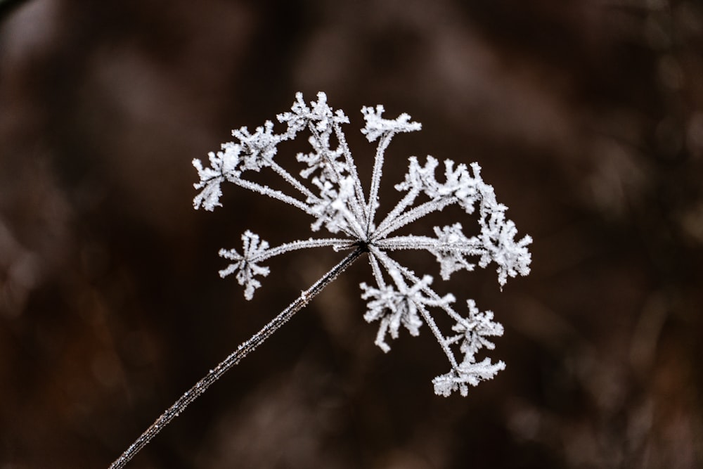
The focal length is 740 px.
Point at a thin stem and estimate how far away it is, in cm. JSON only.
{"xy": [376, 179], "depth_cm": 12.0}
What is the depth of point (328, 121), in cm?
12.5
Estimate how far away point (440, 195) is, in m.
0.120
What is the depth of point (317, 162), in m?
0.126
